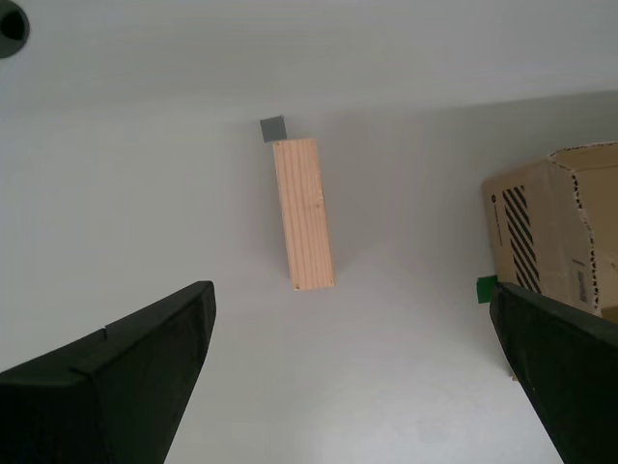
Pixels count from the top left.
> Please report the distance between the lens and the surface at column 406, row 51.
About 378 mm
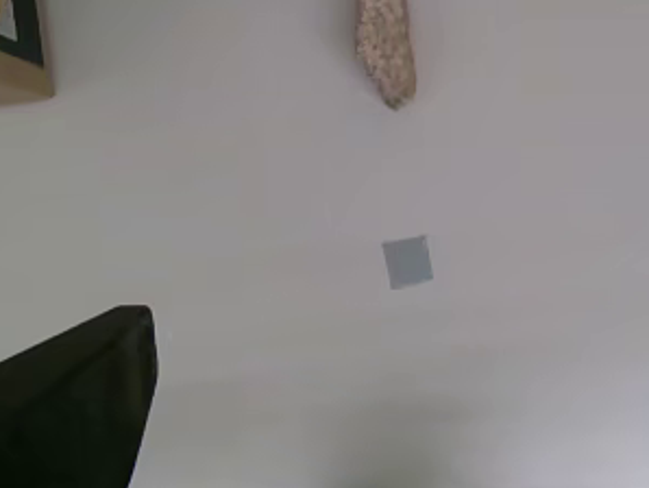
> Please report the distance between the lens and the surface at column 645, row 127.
About 446 mm
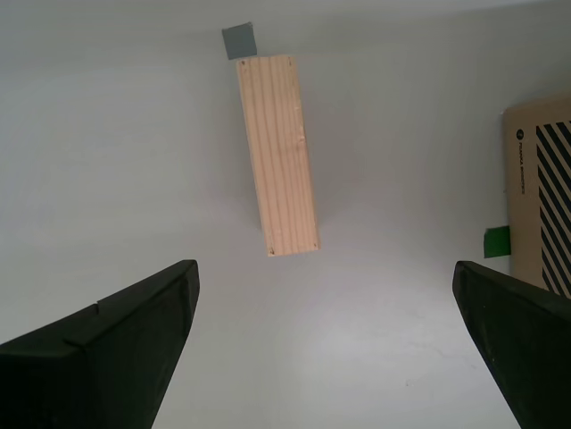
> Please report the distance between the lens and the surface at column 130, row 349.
About 71 mm
